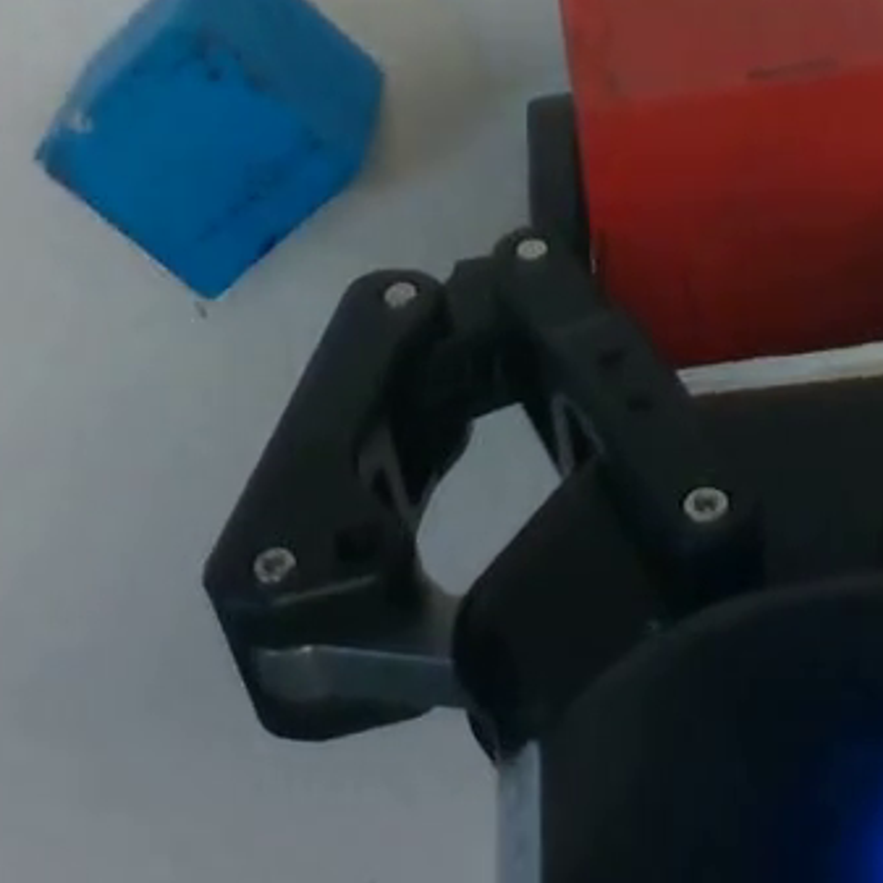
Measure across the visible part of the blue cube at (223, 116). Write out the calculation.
Real size ~ 6.8 cm
Edge pixels: (119, 229), (318, 14)
Apparent size = sqrt((318 - 119)**2 + (229 - 14)**2) = 293 px
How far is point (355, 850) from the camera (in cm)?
54.7
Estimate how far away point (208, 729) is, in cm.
51.2
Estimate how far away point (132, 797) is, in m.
0.53
